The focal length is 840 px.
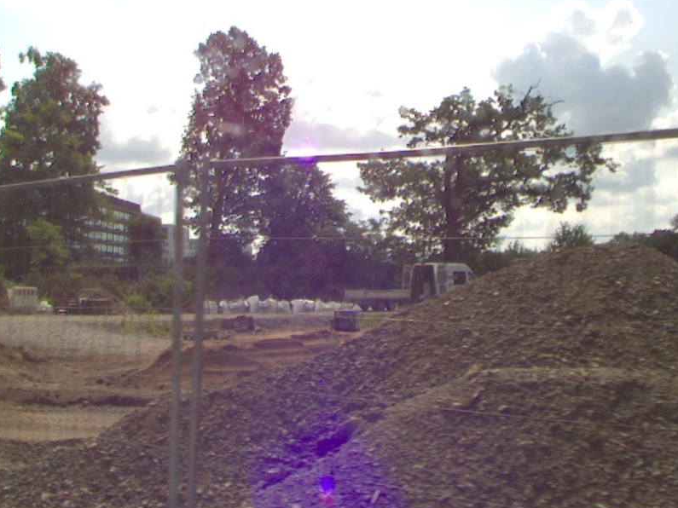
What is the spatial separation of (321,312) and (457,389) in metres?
37.3

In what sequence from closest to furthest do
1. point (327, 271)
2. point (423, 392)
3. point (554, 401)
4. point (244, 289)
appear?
1. point (554, 401)
2. point (423, 392)
3. point (244, 289)
4. point (327, 271)

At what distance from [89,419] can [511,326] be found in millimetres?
6740

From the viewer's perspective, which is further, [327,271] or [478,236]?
[478,236]

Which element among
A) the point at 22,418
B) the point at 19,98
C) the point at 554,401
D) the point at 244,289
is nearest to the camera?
the point at 554,401

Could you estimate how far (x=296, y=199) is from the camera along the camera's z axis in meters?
66.0

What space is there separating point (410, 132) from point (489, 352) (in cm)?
6763

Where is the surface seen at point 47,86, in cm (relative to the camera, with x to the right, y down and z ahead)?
(-2582, -1426, 7326)

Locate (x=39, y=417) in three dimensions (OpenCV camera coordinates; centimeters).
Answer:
(-415, 218, 1143)

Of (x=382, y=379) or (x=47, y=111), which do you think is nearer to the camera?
(x=382, y=379)

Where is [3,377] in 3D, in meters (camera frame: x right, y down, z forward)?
(-6.44, 2.28, 15.83)

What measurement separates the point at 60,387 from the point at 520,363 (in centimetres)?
1047

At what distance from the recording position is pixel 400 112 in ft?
243

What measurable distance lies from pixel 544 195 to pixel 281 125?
22.4 meters

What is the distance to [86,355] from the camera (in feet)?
74.2

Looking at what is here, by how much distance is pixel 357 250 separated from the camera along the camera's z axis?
198 feet

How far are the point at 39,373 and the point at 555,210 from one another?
56.5 meters

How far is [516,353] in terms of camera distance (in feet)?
22.0

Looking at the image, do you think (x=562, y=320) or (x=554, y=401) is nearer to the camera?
(x=554, y=401)

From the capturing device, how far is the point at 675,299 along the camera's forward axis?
7380mm

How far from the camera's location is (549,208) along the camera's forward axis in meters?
67.5

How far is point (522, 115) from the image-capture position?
65595mm

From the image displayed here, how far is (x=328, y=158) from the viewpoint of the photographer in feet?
10.7
